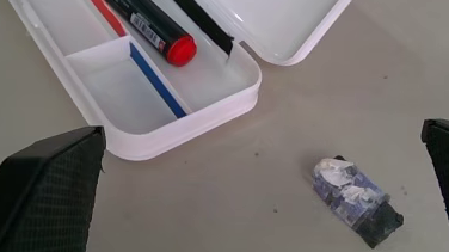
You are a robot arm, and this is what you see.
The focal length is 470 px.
With the gripper opened to 0.4 in, will the small silvery block at (354, 192) fit between the fingers?

No

Guess how far the red marker at (125, 2) is from the lens. Round it.

Roughly 10 in

Quick one: depth of the small silvery block at (354, 192)? Round it.

Roughly 8 in

